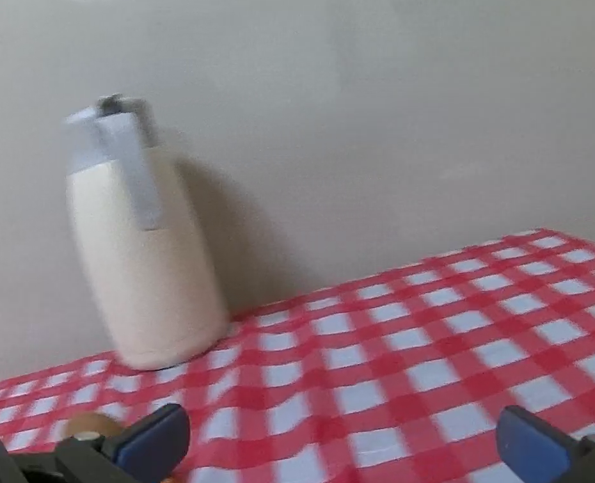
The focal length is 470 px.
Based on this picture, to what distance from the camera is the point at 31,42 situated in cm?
48.8

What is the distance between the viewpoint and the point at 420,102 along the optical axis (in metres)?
0.549

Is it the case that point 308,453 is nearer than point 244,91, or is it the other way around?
point 308,453

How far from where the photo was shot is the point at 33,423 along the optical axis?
0.395 meters

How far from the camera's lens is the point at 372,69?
1.763 ft

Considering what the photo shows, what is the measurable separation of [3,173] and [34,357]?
0.244 meters

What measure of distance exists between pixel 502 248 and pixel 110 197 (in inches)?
16.78

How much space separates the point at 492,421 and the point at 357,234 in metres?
0.343

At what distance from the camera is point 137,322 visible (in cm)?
43.0

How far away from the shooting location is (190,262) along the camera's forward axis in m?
0.447

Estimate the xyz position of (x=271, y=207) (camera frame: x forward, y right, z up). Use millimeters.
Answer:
(558, -30, 40)

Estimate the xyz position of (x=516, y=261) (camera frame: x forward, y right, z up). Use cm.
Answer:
(47.3, 23.4, -1.8)

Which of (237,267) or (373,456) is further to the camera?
(237,267)

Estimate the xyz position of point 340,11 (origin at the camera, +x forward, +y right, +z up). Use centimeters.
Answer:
(52.0, 4.5, 27.5)

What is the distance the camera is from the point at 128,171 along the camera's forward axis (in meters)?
0.370

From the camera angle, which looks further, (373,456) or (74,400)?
(74,400)

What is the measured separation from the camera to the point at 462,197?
57.7 cm

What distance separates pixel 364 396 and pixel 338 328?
118 millimetres

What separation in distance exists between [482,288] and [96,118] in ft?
1.295

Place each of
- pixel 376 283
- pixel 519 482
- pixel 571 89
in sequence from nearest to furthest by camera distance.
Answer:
pixel 519 482
pixel 376 283
pixel 571 89

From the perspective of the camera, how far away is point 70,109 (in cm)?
51.2

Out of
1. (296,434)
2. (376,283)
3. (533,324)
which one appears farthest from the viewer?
(376,283)

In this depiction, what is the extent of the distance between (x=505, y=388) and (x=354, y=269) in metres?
0.314
